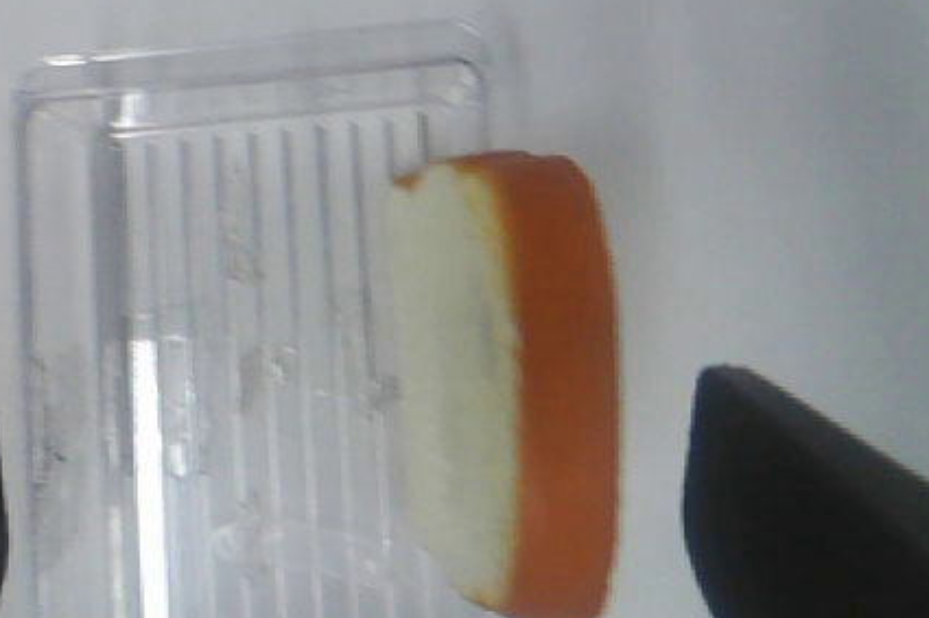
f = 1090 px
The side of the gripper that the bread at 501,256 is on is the right.
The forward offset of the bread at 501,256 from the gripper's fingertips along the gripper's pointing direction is 9.6 centimeters.
